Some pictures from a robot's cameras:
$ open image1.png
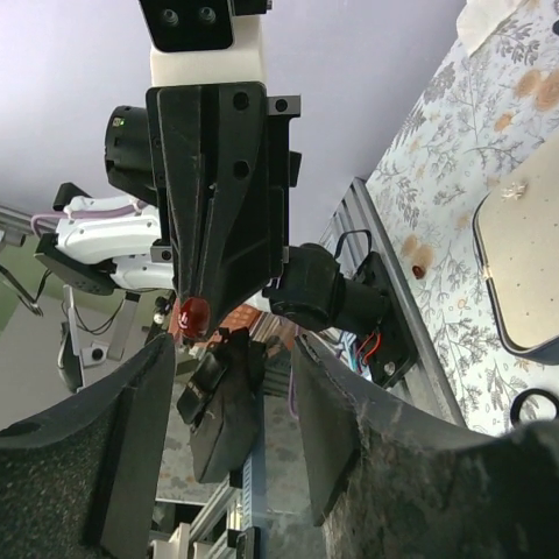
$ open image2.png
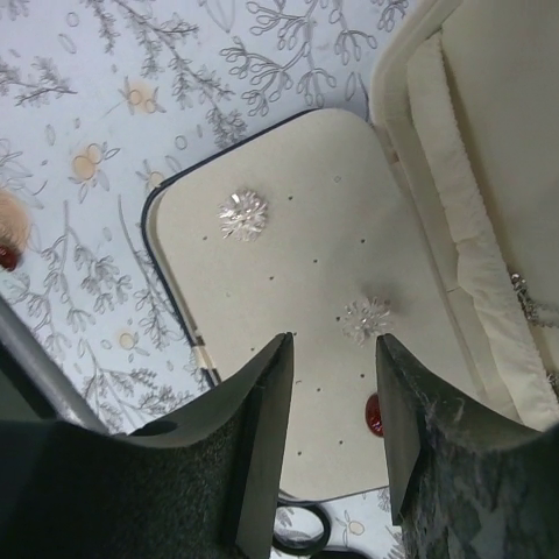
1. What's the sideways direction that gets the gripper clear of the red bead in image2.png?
right
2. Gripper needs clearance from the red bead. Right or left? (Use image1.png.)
right
